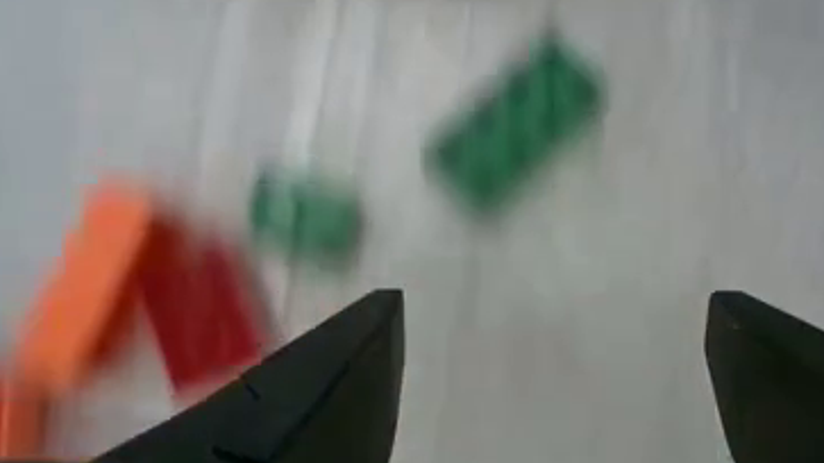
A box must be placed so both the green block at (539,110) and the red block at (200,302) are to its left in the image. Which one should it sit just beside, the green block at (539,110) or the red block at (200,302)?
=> The green block
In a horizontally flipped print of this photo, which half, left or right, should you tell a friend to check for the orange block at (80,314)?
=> Right
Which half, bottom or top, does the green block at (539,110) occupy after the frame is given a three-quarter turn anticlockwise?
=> Bottom
